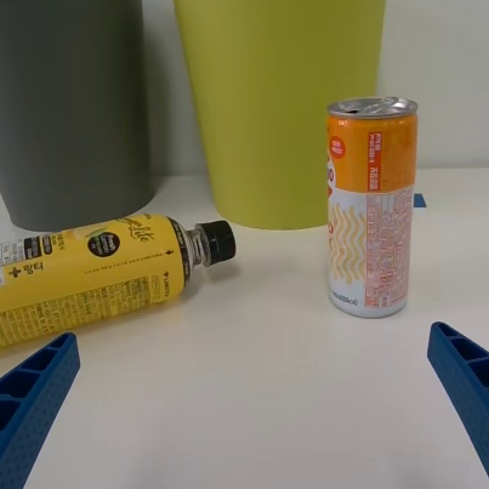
1. Length of the can @ (370, 155) (cm)? Round it. Digits only.
14
2. Kindly provide the distance between the yellow plastic bottle @ (70, 279) and the gray bin @ (56, 96). In cm, please. Round it. Digits only.
21
3. What is the depth value of the gray bin @ (56, 96) (cm)? Round it. Digits only.
43
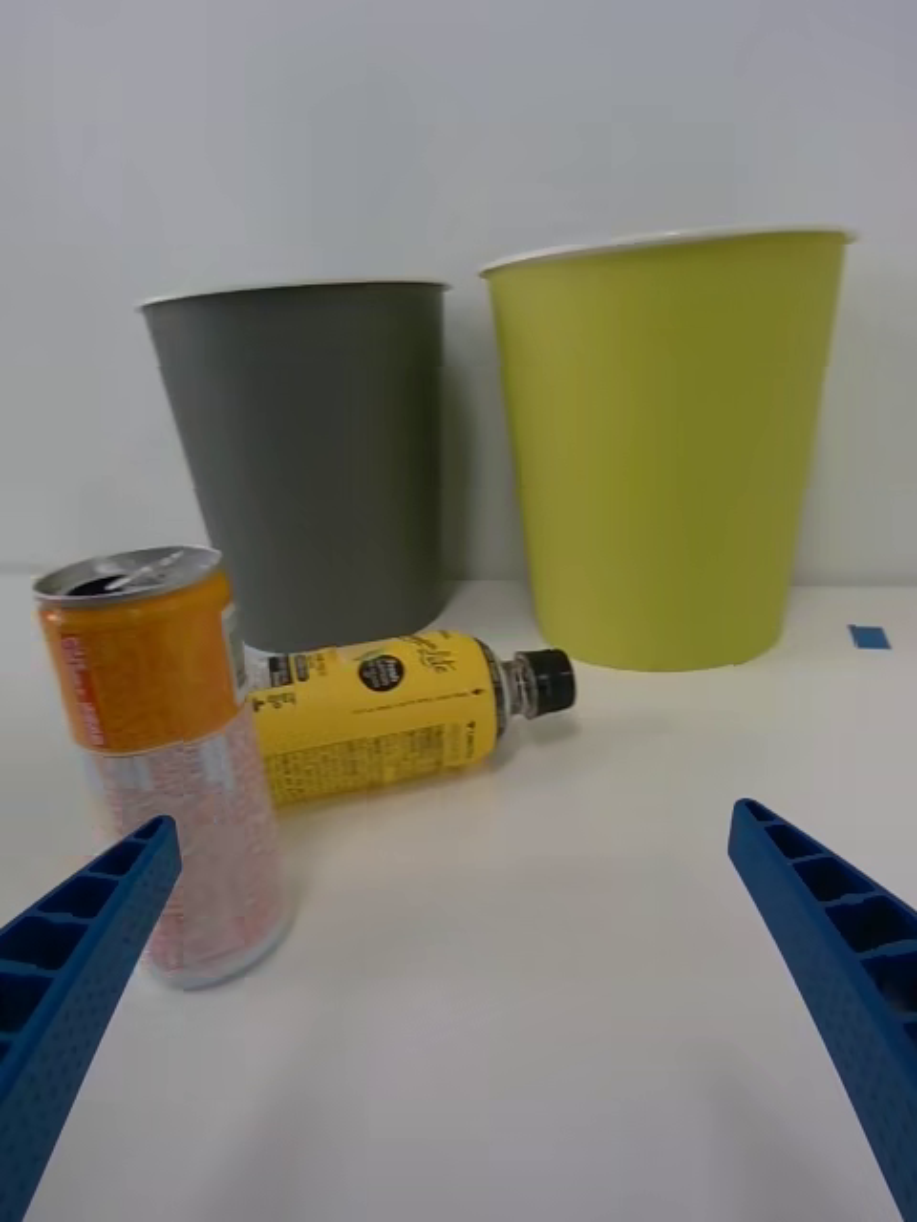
4. Kindly provide the distance between the yellow plastic bottle @ (323, 722) and the gray bin @ (314, 447). In cm, please. Round it. Digits only.
21
5. What is the depth value of the yellow plastic bottle @ (323, 722) (cm)? Round it. Digits only.
31
